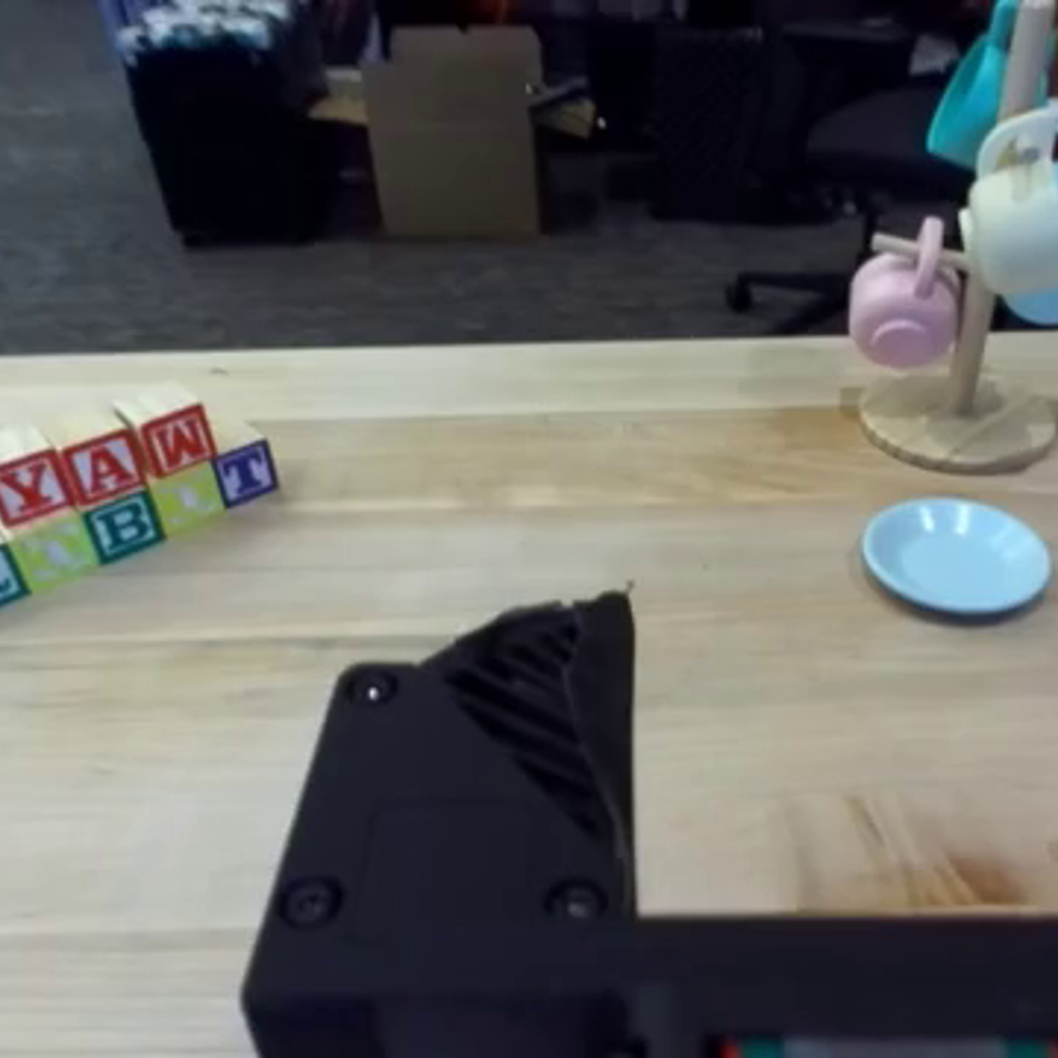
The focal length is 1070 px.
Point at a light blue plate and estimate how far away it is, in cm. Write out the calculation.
Location: (953, 556)
Endpoints: (864, 533), (1046, 579)
Span in the image = sqrt((1046 - 864)**2 + (579 - 533)**2) = 188 px
True span ~ 7.9 cm
Distance = focal length * true span / span in the image = 1070 * 7.9 / 188 = 45.0 cm
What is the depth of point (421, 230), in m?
3.197
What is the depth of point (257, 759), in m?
0.394
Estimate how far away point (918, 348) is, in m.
0.536
